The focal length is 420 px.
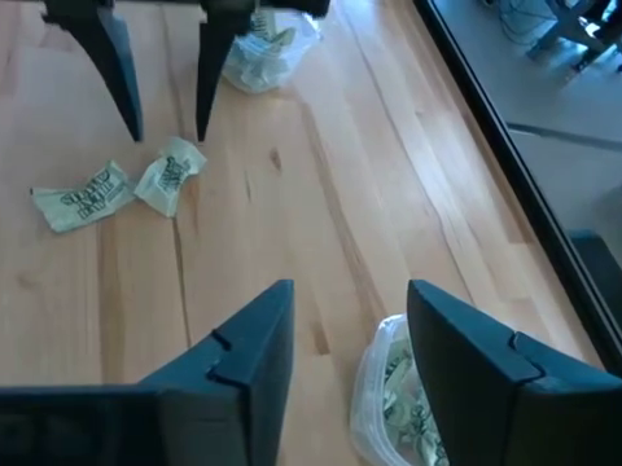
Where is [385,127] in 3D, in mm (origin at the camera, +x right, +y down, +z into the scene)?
(74, -104, 414)

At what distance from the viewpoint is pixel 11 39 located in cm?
28.8

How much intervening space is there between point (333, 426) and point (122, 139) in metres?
0.229

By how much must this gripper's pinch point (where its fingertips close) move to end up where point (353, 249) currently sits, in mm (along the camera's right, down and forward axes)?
(19, -6, 213)

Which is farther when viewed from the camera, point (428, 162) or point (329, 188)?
point (428, 162)

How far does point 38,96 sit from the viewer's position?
27.6 cm

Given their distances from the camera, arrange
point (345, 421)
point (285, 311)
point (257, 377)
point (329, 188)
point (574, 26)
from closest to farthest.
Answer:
point (257, 377) → point (285, 311) → point (345, 421) → point (329, 188) → point (574, 26)

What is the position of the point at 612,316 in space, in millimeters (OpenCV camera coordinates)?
(282, 78, 386)

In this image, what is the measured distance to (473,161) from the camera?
450 millimetres

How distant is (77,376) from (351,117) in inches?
12.03

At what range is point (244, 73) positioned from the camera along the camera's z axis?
34.5 centimetres

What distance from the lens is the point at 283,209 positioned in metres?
0.313

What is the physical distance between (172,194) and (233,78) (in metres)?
0.132

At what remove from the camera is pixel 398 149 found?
1.330 feet

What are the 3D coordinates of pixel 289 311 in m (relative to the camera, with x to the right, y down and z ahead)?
(-0.004, 0.017, 0.090)

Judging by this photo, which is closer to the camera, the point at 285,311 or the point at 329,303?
the point at 285,311

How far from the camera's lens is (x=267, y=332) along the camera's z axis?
0.248 feet

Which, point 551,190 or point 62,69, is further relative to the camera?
point 551,190

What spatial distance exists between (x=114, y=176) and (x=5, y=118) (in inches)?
3.03

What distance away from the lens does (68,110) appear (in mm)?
280

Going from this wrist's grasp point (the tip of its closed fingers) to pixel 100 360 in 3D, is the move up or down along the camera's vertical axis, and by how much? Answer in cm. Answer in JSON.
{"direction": "down", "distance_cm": 4.7}

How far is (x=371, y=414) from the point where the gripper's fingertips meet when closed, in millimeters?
148

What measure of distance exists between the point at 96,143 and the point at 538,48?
363.2cm

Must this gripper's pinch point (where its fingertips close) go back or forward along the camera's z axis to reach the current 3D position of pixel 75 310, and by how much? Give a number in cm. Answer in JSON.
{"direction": "forward", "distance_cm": 11.4}

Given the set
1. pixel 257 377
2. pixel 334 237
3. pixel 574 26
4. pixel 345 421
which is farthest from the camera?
pixel 574 26

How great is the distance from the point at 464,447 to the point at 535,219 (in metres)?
0.415

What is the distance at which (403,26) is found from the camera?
541 mm
